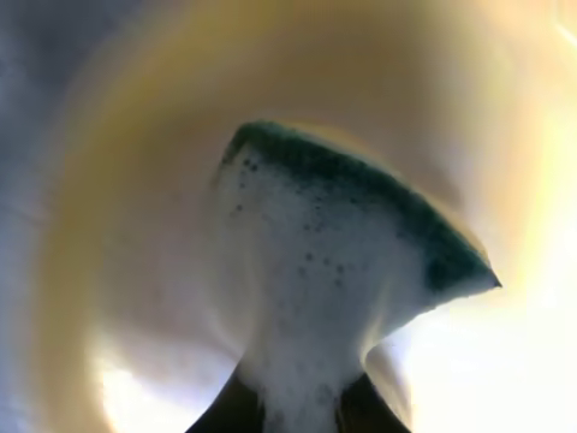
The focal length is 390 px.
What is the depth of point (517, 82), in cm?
10.4
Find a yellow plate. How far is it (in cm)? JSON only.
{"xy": [128, 242], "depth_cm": 10.1}
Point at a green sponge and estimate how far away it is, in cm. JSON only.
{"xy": [344, 242], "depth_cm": 8.4}
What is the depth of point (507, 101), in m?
0.10
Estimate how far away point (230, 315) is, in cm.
9.5
